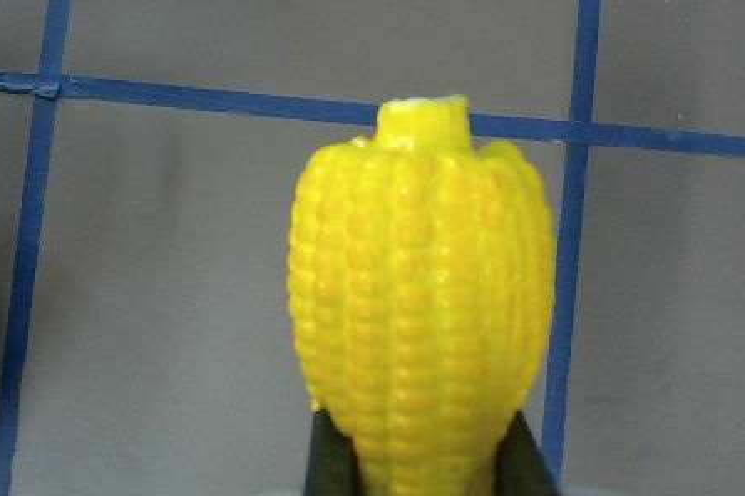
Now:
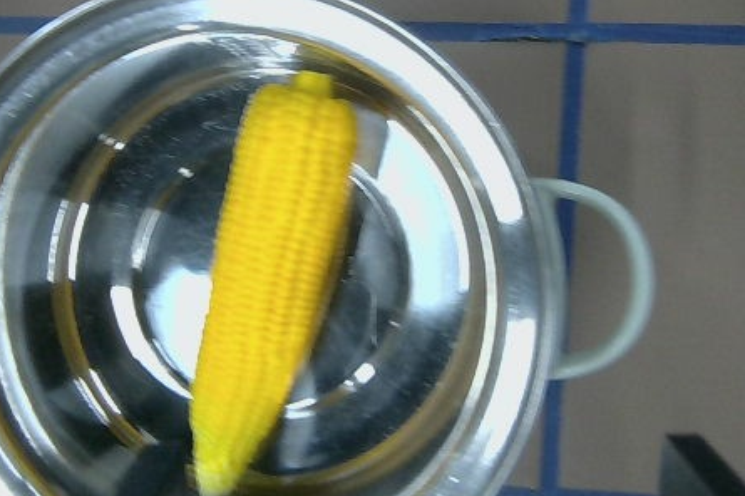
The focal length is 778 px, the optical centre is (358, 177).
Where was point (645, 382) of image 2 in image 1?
[97, 487]
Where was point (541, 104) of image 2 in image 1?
[3, 164]
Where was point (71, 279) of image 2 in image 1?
out of view
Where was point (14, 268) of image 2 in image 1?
out of view
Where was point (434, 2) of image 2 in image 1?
out of view
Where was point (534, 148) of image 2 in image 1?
out of view
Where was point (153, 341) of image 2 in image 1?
out of view
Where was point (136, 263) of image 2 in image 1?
out of view
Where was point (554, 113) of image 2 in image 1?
[17, 174]
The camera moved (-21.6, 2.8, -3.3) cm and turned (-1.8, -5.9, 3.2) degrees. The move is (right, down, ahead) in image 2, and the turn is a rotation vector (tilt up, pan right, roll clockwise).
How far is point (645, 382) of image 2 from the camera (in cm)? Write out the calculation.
Match in image 1: (97, 487)
Lens distortion: small
Without the rotation = (97, 487) rotated by (1.8, 5.9, -3.2) degrees = (202, 462)
Disparity in x = 202 - 645 = -443 px
Pixels from centre = 202 - 358 = -156 px
Depth = (focal length * move right - pixels from centre * move ahead) / disparity = (778 * (-21.6) - (-156) * (-3.3)) / (-443) = (-16804.8 - 514.8) / (-443) = -17319.6 / (-443) = 39.1 cm
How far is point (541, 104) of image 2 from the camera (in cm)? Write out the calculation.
Match in image 1: (3, 164)
Lens distortion: small
Without the rotation = (3, 164) rotated by (1.8, 5.9, -3.2) degrees = (95, 157)
Disparity in x = 95 - 541 = -446 px
Pixels from centre = 95 - 358 = -263 px
Depth = (focal length * move right - pixels from centre * move ahead) / disparity = (778 * (-21.6) - (-263) * (-3.3)) / (-446) = (-16804.8 - 867.9) / (-446) = -17672.7 / (-446) = 39.6 cm
